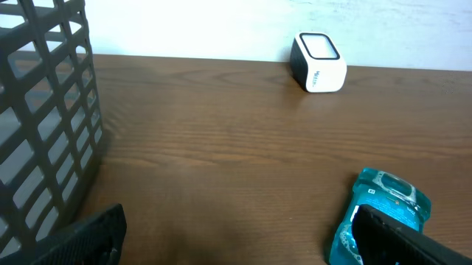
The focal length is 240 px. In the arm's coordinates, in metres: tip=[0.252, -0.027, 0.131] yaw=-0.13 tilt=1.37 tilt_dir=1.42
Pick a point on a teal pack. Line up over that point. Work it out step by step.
Teal pack: at (382, 191)
Spot straight below the gripper: below the picture
Offset right in the picture ≈ 0.164 m
Offset up in the picture ≈ 0.108 m
Picture right, in the arm's axes = (cos(yaw), sin(yaw)) = (cos(-0.13), sin(-0.13)) = (0.992, -0.130)
Picture up, in the arm's axes = (-sin(yaw), cos(yaw)) = (0.130, 0.992)
Move = offset right × picture right + offset up × picture up = 0.164 × (0.992, -0.130) + 0.108 × (0.130, 0.992) = (0.177, 0.086) m
Goal = tip + move = (0.252, -0.027) + (0.177, 0.086) = (0.429, 0.059) m
Length of the move = √(0.177² + 0.086²) = 0.197 m
Lined up before moving (within 0.02 m)? 0.197 ≥ 0.02, so no
